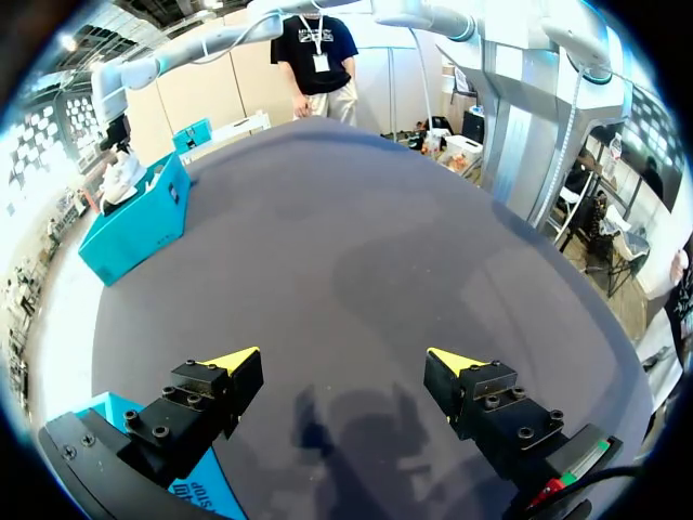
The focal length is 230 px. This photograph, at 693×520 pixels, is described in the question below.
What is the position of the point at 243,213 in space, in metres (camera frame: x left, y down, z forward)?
(0.218, -0.110, 0.450)

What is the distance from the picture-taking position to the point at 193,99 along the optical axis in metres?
1.371

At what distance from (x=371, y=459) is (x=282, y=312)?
8.32 inches

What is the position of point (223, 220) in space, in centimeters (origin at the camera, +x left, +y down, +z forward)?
(26.4, -9.8, 44.5)

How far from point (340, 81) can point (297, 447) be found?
158.6 centimetres

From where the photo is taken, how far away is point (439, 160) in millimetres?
2106

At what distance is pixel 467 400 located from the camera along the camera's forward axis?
0.058 m

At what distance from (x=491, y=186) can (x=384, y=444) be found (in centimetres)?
83.6

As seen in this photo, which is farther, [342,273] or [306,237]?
[306,237]

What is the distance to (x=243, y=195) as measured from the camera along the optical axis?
1.652ft

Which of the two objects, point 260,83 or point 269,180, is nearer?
point 269,180

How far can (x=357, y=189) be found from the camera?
462 millimetres

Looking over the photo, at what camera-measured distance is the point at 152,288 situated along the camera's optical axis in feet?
1.111

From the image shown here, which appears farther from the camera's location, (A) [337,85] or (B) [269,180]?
(A) [337,85]

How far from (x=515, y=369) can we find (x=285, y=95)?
249.4cm

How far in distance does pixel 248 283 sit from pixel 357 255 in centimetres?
17.2

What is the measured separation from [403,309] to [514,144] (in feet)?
2.127

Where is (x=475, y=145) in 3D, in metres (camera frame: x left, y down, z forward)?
(-1.371, -1.249, 1.869)

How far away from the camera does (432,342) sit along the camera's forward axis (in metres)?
0.244

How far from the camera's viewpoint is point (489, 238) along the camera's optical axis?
33.9 centimetres

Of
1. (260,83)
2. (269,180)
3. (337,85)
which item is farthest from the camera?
(260,83)

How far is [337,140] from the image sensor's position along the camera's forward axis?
679mm

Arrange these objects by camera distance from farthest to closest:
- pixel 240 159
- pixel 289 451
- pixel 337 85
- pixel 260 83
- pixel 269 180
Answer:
pixel 260 83 → pixel 337 85 → pixel 240 159 → pixel 269 180 → pixel 289 451
